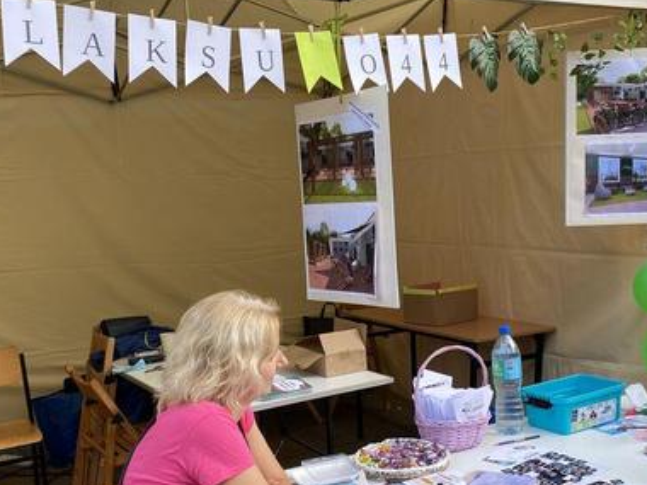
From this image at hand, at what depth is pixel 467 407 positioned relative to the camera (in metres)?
2.39

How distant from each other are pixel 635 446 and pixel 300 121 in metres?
2.09

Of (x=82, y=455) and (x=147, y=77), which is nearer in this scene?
(x=82, y=455)

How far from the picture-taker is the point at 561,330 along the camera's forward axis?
4.10m

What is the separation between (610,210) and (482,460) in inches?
56.6

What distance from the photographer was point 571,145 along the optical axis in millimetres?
3398

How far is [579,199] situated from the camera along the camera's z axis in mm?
3386

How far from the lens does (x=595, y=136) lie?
11.0 ft

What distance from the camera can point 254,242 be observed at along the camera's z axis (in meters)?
5.55

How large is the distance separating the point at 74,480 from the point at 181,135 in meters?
2.18

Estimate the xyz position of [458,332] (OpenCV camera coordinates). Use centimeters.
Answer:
(68, 45, 425)

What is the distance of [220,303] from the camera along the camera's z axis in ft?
6.11

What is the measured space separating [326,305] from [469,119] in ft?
5.51

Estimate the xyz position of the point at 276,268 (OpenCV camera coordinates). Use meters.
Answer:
(-0.30, 0.17, 5.63)

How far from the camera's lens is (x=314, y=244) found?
3805 millimetres

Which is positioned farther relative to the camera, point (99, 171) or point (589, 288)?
point (99, 171)

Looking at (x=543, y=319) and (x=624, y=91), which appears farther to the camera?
(x=543, y=319)

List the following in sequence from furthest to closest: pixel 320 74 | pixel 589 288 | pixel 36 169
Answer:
pixel 36 169
pixel 589 288
pixel 320 74

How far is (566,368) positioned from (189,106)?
272 centimetres

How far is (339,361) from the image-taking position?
12.5 ft

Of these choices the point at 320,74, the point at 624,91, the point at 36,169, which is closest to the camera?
the point at 320,74

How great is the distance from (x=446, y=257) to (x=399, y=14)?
141cm

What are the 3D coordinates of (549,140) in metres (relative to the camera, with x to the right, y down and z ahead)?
(1.06, -0.48, 4.05)
